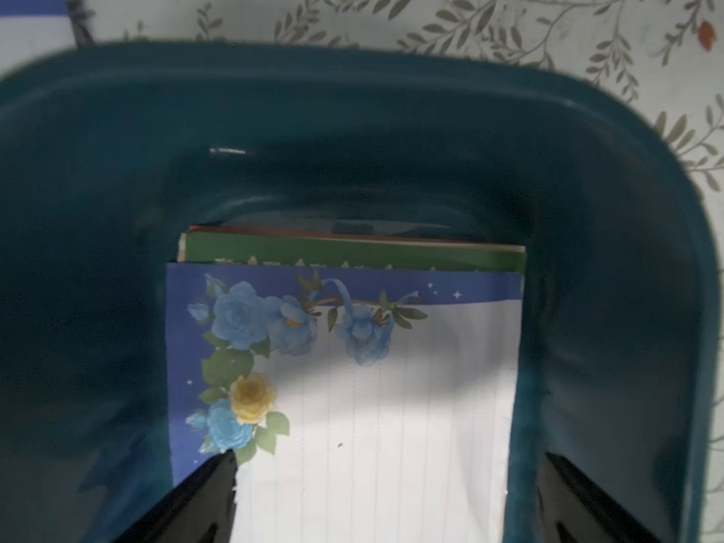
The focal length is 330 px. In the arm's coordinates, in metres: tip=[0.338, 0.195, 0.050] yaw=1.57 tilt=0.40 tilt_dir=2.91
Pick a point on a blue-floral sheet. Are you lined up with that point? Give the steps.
Blue-floral sheet: pixel (382, 405)
Spot straight below the gripper: (384, 416)
Gap right in the image ≈ -0.001 m
Gap up in the image ≈ 0.004 m
Image right, in the arm's axes = (cos(yaw), sin(yaw)) = (cos(1.57), sin(1.57)) = (0.001, 1.000)
Image up, in the arm's axes = (-sin(yaw), cos(yaw)) = (-1.000, 0.001)
Move = gap right × image right + gap up × image up = -0.001 × (0.001, 1.000) + 0.004 × (-1.000, 0.001) = (-0.004, -0.001) m
New position = tip + move = (0.338, 0.195) + (-0.004, -0.001) = (0.334, 0.194) m
Distance to move = √((-0.004)² + (-0.001)²) = 0.004 m
Lined up (within 0.02 m)? 0.004 < 0.02, so yes
